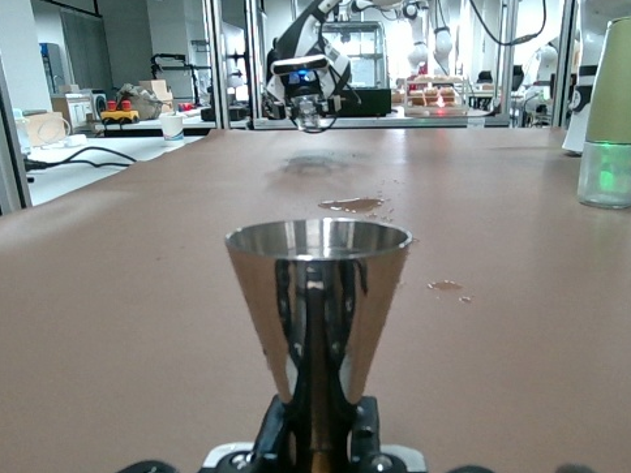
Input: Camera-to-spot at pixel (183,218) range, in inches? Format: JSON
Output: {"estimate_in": 25.9}
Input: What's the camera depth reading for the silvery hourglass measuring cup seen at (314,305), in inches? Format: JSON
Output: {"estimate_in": 4.3}
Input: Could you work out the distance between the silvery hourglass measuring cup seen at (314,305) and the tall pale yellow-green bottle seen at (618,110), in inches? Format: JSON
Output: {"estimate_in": 25.5}
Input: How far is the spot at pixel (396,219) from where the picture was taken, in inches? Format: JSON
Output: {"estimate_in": 24.2}
